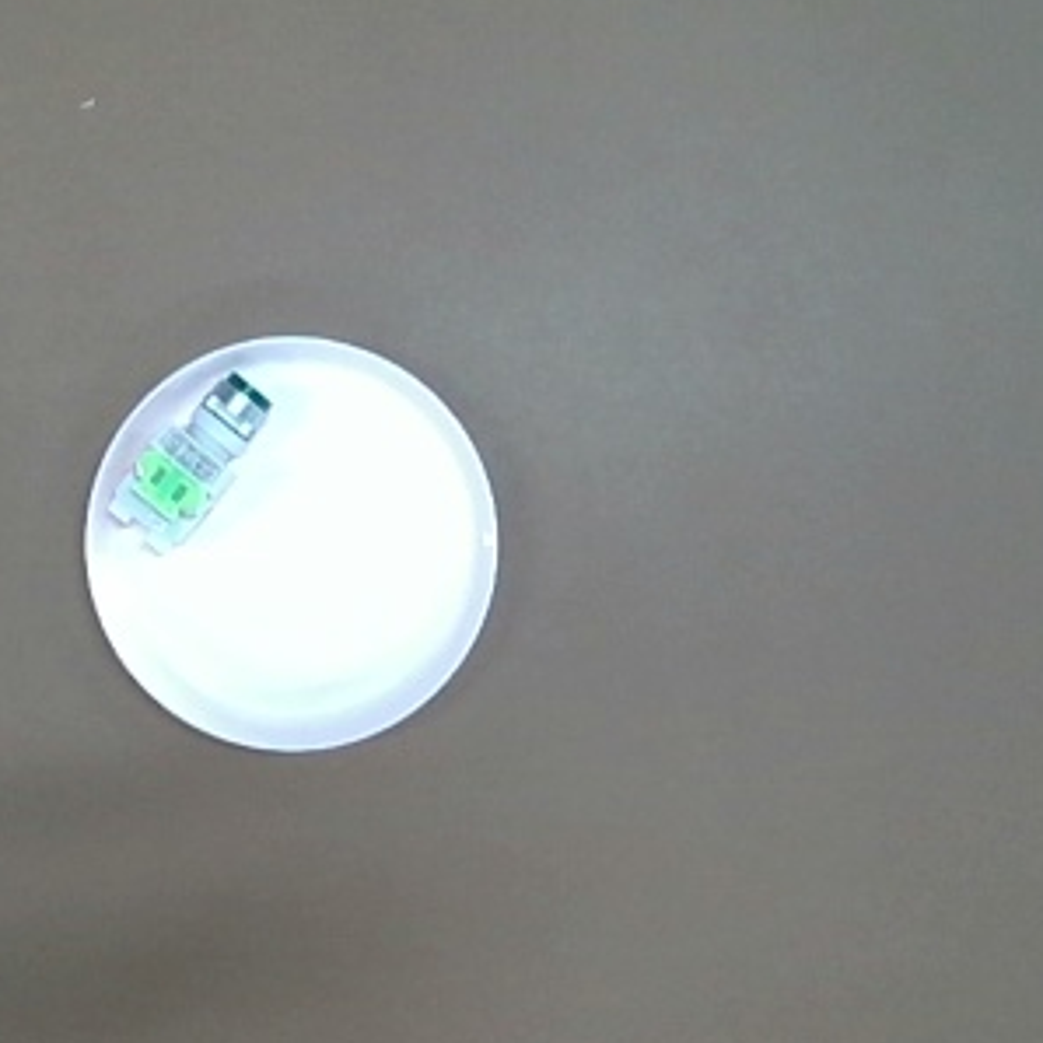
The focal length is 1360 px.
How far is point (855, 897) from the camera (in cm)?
63.5
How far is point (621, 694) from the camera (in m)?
0.627
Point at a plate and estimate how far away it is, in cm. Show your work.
Location: (320, 603)
Edges: (290, 337), (290, 750)
Span in the image = 750 - 337 = 413 px
True span: about 18.5 cm
Depth = focal length * true span / span in the image = 1360 * 18.5 / 413 = 60.9 cm
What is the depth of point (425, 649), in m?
0.619
